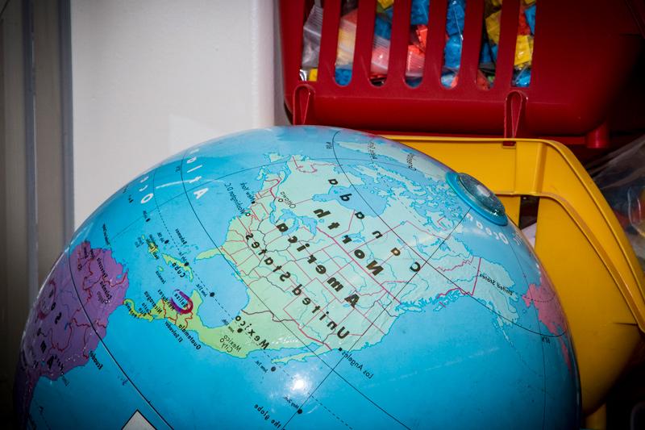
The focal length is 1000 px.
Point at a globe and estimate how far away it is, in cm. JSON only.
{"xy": [297, 299], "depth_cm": 51.4}
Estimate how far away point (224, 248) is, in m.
0.526
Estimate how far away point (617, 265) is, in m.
0.694
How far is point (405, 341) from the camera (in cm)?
51.3
